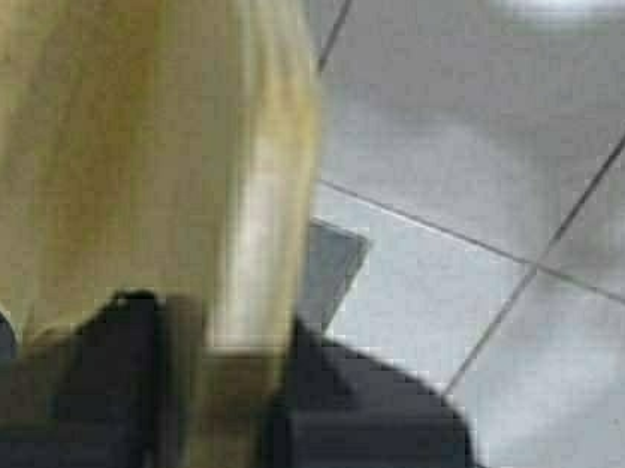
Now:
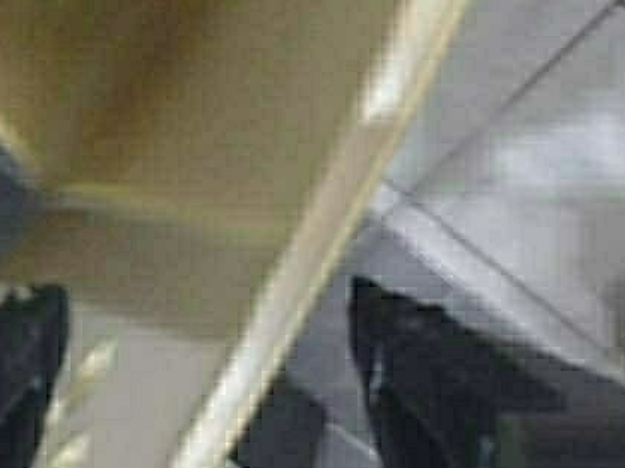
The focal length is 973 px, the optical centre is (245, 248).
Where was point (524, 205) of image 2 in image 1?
[337, 117]
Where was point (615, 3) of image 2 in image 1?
out of view
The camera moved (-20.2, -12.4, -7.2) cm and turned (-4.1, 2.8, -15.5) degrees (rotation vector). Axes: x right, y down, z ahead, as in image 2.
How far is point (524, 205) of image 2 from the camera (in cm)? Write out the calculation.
Match in image 1: (337, 117)
Lens distortion: small
With the camera's turn undone = (337, 117) rotated by (4.1, -2.8, 15.5) degrees = (332, 70)
Parallax in x = 332 - 524 = -192 px
Pixels from centre = 332 - 245 = 87 px
Depth = (focal length * move right - pixels from centre * move ahead) / parallax = (973 * (-20.2) - 87 * (-7.2)) / (-192) = (-19654.6 - (-626.4)) / (-192) = -19028.2 / (-192) = 99.1 cm
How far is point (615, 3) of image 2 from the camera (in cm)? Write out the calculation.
Match in image 1: out of view, so can't triangulate
Estimated depth ≈ 85.8 cm
